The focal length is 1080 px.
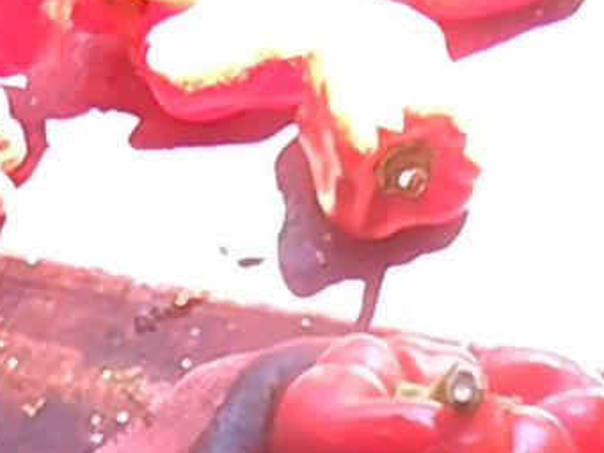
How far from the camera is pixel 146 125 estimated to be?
676 millimetres

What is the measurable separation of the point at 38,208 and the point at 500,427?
0.432 metres

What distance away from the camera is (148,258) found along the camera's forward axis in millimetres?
600

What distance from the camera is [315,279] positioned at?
57.2 cm

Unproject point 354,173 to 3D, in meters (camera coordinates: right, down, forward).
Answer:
(0.027, -0.027, 0.546)

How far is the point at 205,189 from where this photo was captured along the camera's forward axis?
0.628 metres

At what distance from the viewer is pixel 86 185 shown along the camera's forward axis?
0.642m

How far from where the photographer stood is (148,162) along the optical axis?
0.649 meters

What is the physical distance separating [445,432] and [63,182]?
1.423ft

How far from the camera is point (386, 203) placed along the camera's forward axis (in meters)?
0.564

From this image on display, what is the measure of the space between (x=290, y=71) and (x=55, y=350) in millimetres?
205

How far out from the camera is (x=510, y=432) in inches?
10.04

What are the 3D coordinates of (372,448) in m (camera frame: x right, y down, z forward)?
(0.017, 0.052, 0.257)

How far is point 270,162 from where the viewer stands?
632 millimetres

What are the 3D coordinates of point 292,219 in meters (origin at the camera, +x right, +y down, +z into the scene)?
(-0.005, -0.004, 0.602)
